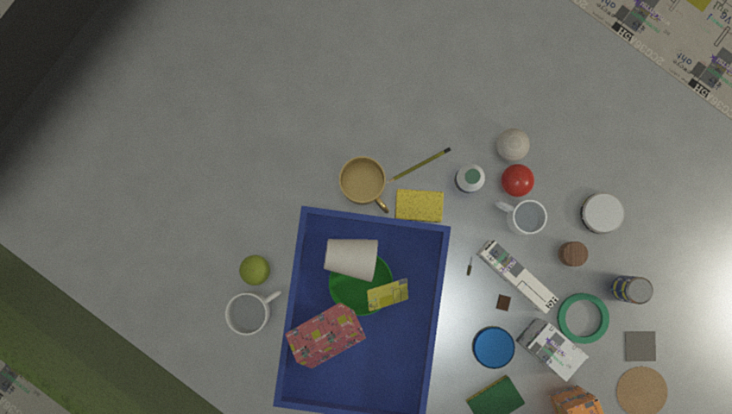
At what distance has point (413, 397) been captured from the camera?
2147mm

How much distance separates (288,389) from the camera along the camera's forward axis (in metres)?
2.148

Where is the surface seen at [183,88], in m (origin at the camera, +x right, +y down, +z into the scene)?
(-0.377, -0.245, 2.178)

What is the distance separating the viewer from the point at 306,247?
2.160 m

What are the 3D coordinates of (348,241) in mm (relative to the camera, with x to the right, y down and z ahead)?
(-35, 69, 2073)

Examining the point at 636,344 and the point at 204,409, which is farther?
the point at 204,409

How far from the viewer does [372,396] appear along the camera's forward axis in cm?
214.7

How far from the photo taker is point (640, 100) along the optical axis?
2177 mm

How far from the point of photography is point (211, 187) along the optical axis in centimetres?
216.9

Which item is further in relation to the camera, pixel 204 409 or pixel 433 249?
pixel 204 409

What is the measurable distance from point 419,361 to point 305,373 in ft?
0.765

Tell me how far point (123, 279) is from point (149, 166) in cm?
23.6

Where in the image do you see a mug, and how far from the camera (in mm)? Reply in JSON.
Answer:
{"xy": [249, 311], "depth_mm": 2154}

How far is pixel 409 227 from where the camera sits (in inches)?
82.56

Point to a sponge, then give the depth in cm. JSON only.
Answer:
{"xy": [419, 205], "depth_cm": 212.8}

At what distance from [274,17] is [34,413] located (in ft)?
4.722

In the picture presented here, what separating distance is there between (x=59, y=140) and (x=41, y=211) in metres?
0.152

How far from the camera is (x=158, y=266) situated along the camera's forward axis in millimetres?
2162
